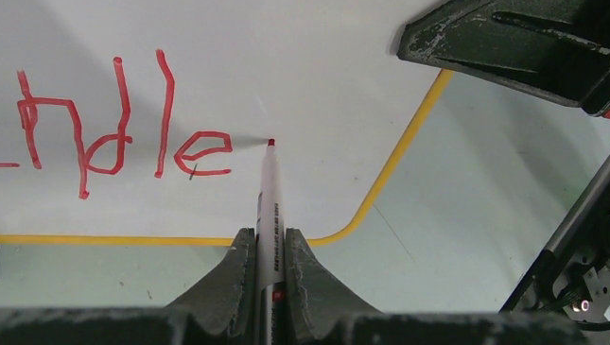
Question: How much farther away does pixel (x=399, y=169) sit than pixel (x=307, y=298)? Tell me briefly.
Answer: 9.4 inches more distance.

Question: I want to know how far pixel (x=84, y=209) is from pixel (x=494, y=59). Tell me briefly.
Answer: About 7.7 inches.

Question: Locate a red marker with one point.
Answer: (x=267, y=215)

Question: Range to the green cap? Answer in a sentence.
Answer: I can't spot any green cap.

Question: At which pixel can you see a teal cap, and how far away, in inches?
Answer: I can't answer that: there isn't a teal cap in the photo.

